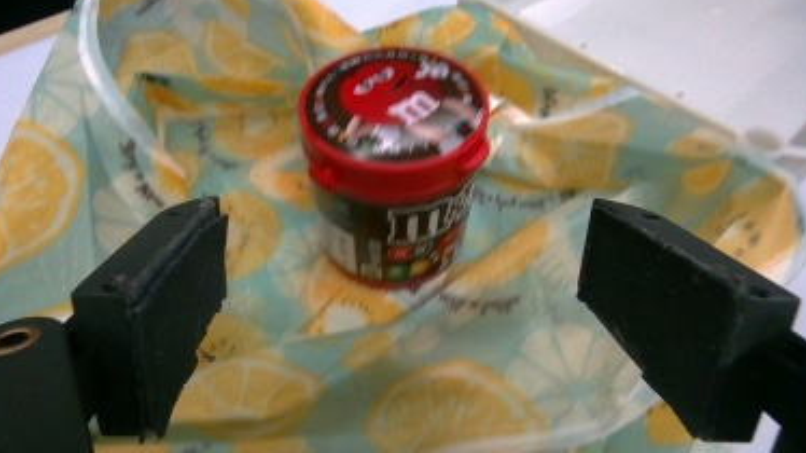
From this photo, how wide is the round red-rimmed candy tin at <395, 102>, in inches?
About 2.1 inches
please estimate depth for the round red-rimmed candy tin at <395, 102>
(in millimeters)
About 154 millimeters
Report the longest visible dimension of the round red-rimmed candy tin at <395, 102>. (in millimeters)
About 91 millimeters
